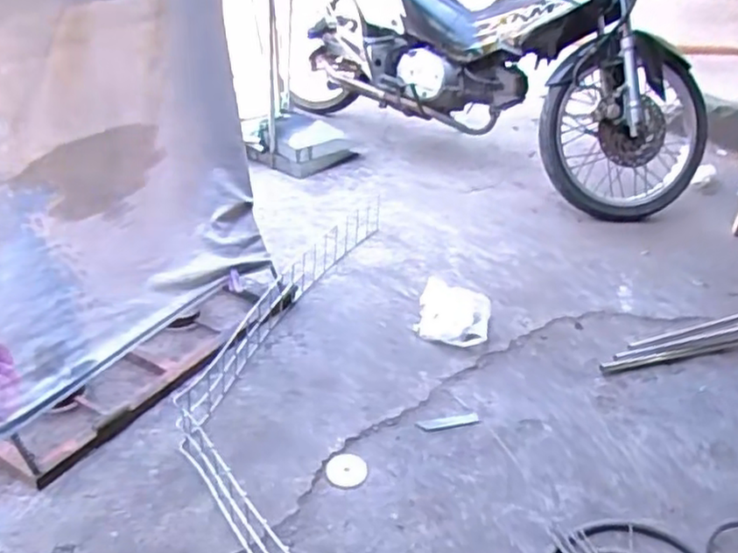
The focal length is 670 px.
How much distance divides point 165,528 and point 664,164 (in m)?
1.809

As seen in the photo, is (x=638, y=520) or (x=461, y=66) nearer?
(x=638, y=520)

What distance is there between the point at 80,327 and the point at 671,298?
138.5cm

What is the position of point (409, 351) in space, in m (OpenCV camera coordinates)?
(0.090, 0.166, 1.489)

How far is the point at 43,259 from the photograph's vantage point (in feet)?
3.849

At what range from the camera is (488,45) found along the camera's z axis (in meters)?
2.136

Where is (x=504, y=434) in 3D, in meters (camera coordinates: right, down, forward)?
(0.260, 0.302, 1.281)

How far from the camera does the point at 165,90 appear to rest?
4.472 feet

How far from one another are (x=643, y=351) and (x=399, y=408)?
612mm

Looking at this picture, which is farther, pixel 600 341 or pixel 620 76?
pixel 620 76

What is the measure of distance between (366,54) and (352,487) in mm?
1665

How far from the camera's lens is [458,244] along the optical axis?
73.94 inches

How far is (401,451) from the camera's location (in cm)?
122.8

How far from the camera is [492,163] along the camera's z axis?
242.9cm

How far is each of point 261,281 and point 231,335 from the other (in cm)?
17.2

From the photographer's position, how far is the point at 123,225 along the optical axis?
4.282 feet

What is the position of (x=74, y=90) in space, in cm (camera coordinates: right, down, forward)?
(-53.3, -33.8, 124.2)

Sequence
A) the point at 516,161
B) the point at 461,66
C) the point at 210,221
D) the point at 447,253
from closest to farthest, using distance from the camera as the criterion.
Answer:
the point at 210,221 → the point at 447,253 → the point at 461,66 → the point at 516,161

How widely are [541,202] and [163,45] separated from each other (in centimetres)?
127.4

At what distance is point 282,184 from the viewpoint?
2.119 m

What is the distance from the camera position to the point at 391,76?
7.584 ft

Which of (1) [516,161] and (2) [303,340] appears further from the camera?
(1) [516,161]

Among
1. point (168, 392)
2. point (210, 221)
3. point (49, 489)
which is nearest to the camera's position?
point (49, 489)
